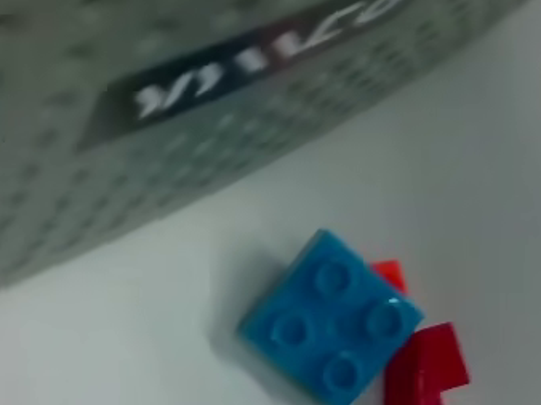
Q1. How about the blue block at 332,322, does it exceed 2 centimetres across?
A1. Yes.

Q2. Quick one: depth of the blue block at 332,322? No need to be exact. Say it as you would aloud.
A2. Twenty-two centimetres.

